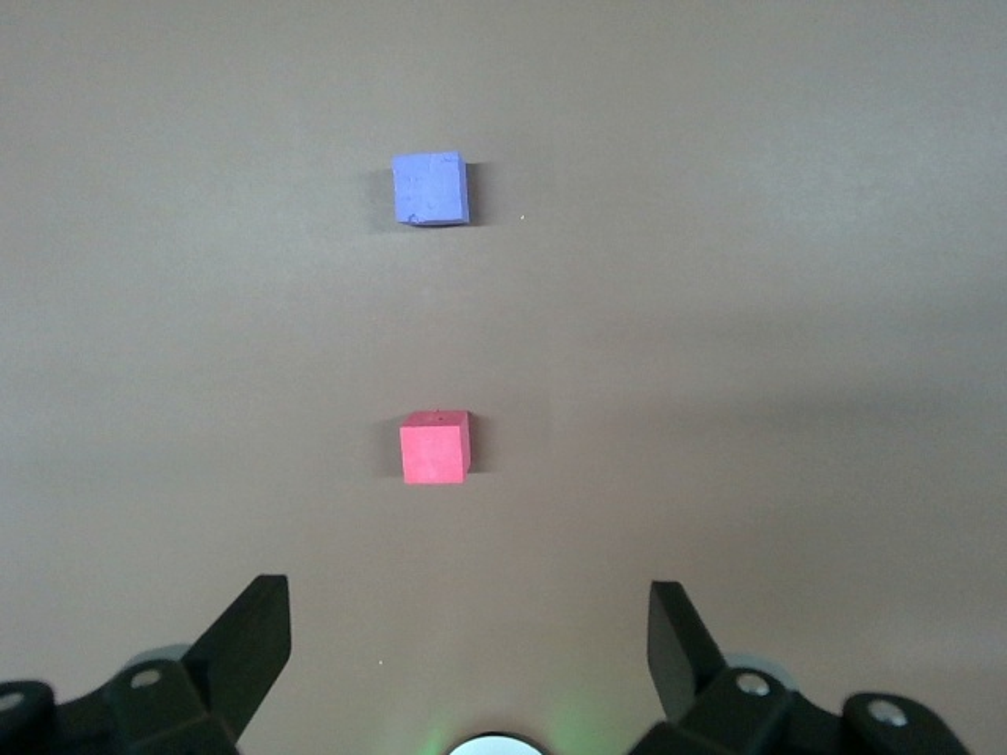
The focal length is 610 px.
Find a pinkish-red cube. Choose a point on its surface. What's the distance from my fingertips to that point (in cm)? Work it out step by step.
Where the fingertips would meet: pixel (470, 614), depth ~ 16.4 cm
Pinkish-red cube: pixel (435, 436), depth ~ 59.3 cm
Forward = object depth - fingertip depth = 59.3 - 16.4 = 42.9 cm
Right of the fingertips ~ -6.1 cm
Down from the fingertips ~ -1.2 cm
Distance = sqrt(forward**2 + right**2 + down**2) = sqrt(42.9**2 + (-6.1)**2 + (-1.2)**2) = 43.3 cm
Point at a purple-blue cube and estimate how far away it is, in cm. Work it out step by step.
Position in the image: (431, 187)
Opposite edges: (428, 152), (432, 225)
Apparent size = sqrt((432 - 428)**2 + (225 - 152)**2) = 73 px
True size ~ 6.4 cm
Distance from the camera = focal length * true size / apparent size = 610 * 6.4 / 73 = 53.5 cm
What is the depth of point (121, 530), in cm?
69.3
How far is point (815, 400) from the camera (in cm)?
62.5
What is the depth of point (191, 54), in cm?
58.7
